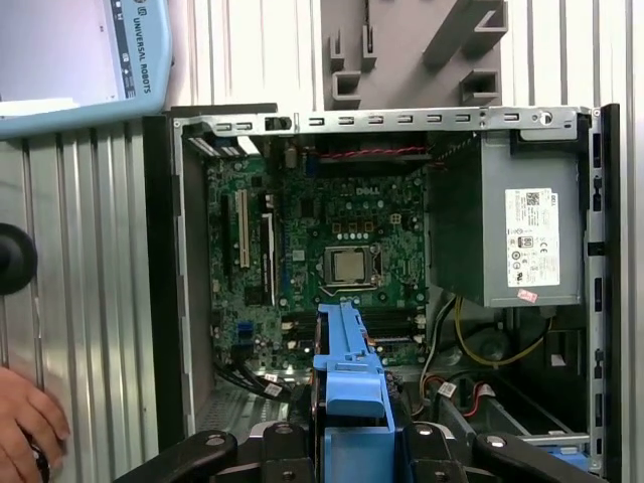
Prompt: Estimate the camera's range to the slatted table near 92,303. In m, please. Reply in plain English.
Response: Depth: 0.467 m.

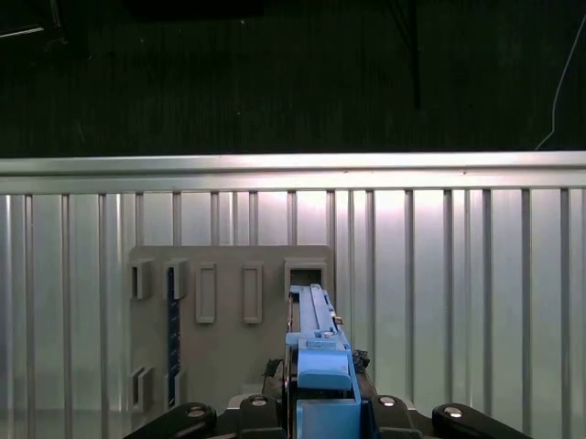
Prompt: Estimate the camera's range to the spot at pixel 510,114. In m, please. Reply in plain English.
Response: Depth: 1.165 m.

